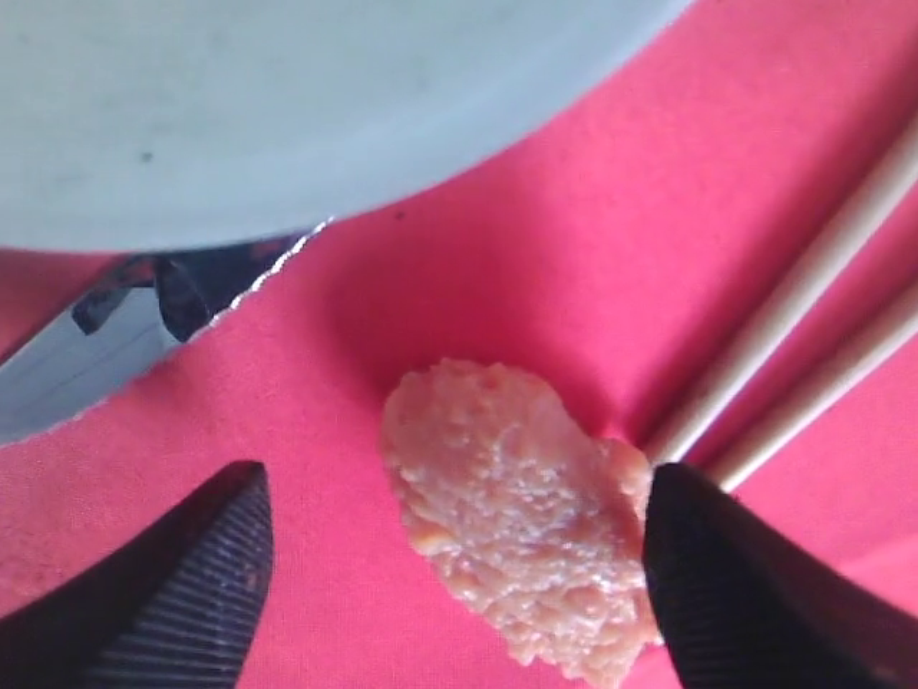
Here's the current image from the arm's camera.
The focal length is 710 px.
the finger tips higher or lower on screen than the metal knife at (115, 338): lower
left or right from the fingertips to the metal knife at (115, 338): left
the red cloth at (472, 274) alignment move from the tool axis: right by 0.1 cm, up by 3.7 cm
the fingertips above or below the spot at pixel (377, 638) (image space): above
